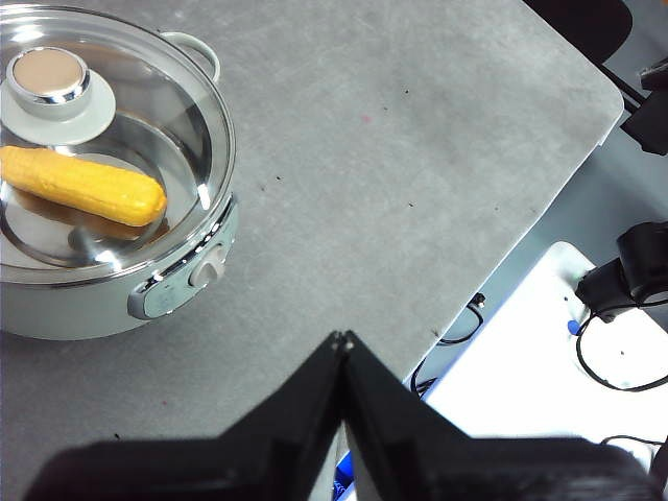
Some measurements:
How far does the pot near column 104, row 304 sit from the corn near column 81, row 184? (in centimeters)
11.4 centimeters.

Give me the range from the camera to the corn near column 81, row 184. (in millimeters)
386 millimeters.

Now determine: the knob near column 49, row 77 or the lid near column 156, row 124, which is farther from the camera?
The lid.

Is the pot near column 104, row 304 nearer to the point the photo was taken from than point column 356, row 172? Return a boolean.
True

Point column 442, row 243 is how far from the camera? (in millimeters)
568 millimeters.

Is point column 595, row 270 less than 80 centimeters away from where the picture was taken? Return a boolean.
True

